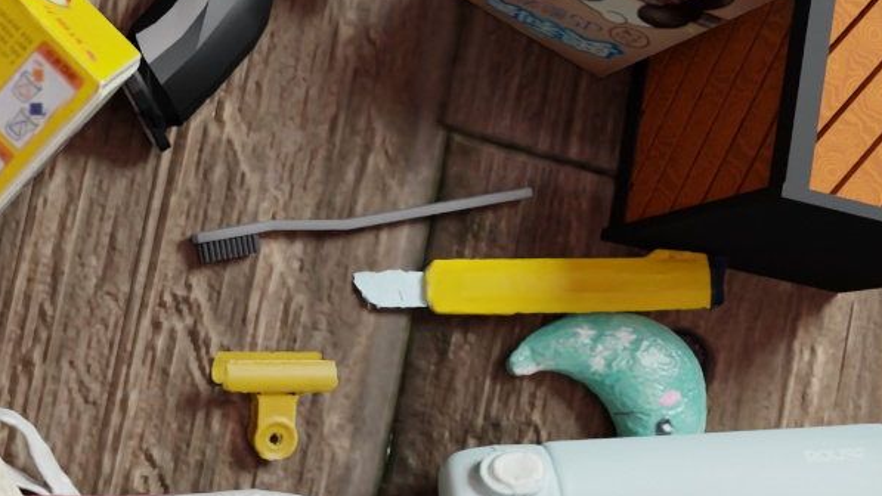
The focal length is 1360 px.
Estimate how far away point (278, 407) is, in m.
0.581
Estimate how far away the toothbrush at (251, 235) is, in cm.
62.3
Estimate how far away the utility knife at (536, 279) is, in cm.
63.4
